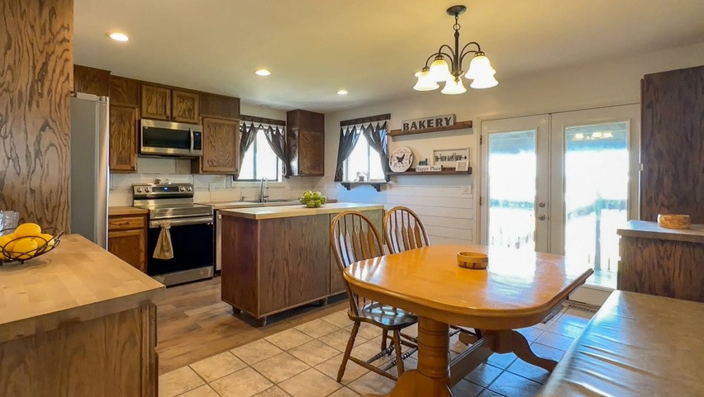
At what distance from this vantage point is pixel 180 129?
4.21 m

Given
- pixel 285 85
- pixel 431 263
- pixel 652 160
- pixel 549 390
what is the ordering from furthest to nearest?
pixel 285 85 → pixel 652 160 → pixel 431 263 → pixel 549 390

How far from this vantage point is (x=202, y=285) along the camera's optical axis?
13.1 ft

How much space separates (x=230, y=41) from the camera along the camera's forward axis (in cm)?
279

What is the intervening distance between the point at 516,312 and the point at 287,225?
206 centimetres

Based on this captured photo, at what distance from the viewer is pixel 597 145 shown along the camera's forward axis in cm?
354

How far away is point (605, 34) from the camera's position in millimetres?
2787

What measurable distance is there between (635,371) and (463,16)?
7.05 feet

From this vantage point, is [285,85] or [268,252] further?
[285,85]

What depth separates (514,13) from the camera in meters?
2.40

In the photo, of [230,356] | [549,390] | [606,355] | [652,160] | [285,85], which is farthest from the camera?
[285,85]

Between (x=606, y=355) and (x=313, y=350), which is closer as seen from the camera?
(x=606, y=355)

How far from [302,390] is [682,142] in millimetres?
3155

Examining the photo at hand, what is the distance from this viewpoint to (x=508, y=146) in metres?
4.06

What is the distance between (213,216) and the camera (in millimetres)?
4353

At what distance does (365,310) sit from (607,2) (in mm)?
2419

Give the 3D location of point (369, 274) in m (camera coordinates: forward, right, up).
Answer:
(1.76, 0.08, -0.37)

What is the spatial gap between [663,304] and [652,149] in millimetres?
1271

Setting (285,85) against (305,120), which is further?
(305,120)

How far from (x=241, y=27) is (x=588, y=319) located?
148 inches

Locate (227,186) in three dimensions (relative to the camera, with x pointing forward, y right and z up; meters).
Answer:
(5.11, -1.84, 0.19)

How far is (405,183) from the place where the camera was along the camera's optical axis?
16.3 feet

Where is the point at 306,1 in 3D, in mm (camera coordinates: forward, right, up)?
(2172, -293, 1240)
